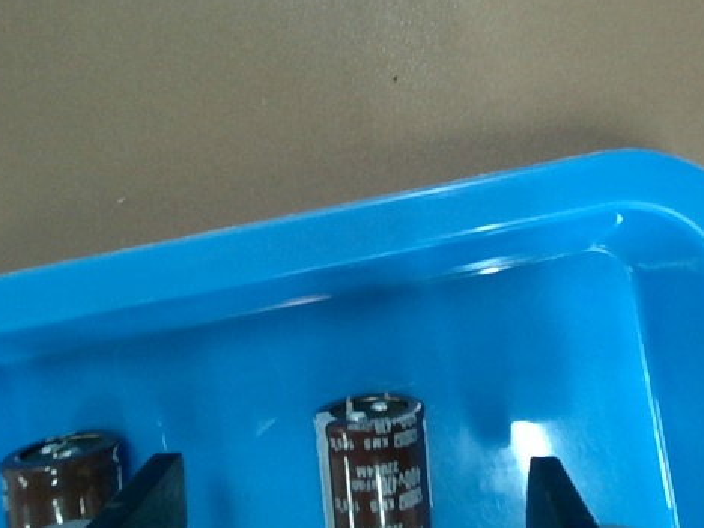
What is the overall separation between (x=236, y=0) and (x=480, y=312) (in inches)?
4.60

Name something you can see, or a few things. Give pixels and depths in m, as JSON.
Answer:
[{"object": "tray", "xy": [358, 254], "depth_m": 0.142}]

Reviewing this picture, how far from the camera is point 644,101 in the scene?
0.16 metres

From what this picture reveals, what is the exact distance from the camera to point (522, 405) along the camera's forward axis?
17.0 cm

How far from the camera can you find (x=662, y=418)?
0.539ft

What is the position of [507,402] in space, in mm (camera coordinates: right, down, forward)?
(46, 41, 170)

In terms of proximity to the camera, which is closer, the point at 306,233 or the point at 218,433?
the point at 306,233

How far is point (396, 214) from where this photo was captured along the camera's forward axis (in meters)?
0.14

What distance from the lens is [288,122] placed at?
0.17 metres

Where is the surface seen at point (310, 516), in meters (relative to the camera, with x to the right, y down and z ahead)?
(-0.012, 0.077, 0.179)

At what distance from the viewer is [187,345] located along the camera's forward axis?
0.586 feet

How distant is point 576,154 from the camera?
0.547 ft

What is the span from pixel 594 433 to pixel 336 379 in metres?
0.08

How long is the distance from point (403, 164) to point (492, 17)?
5.0 cm

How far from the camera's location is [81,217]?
183 mm

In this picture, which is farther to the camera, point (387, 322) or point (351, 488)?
point (387, 322)

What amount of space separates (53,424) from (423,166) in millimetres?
138
